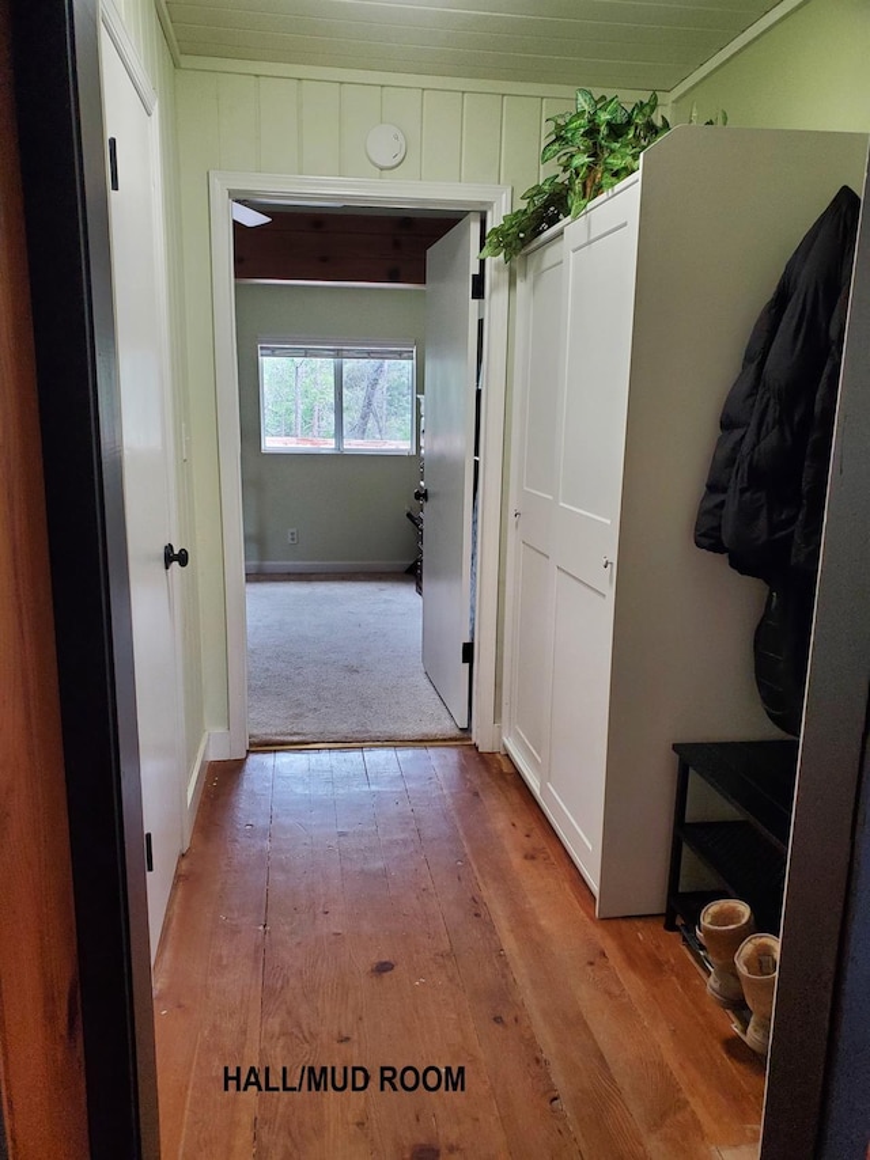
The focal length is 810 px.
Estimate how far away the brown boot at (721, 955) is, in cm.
178.2
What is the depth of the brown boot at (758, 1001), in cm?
164.5
